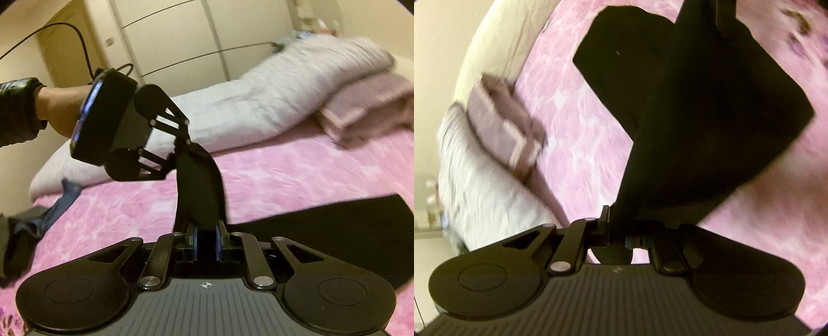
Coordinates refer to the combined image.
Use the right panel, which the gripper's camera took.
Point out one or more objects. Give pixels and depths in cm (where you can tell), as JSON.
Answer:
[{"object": "pink bed cover", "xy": [574, 124], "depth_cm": 48.7}, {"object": "black garment", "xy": [685, 103]}]

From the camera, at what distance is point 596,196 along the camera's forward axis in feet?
1.46

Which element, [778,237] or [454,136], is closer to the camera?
[778,237]

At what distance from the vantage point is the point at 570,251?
0.226 ft

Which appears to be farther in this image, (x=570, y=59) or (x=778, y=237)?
(x=570, y=59)

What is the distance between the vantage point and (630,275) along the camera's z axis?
5.9 cm

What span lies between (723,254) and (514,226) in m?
0.52

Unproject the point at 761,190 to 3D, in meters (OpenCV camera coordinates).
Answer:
(0.221, 0.031, 0.239)

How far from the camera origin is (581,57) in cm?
45.0

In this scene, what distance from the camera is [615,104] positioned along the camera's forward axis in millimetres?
397

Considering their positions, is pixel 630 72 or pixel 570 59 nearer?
pixel 630 72

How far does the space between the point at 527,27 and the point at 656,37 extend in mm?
557

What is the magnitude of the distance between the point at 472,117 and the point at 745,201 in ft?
2.64

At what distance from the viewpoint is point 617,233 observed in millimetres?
104

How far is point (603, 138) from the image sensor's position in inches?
16.90

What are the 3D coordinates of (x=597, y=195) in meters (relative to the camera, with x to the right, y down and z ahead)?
(-0.050, 0.059, 0.442)

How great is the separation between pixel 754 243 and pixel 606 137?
362 mm

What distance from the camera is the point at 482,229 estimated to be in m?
0.49
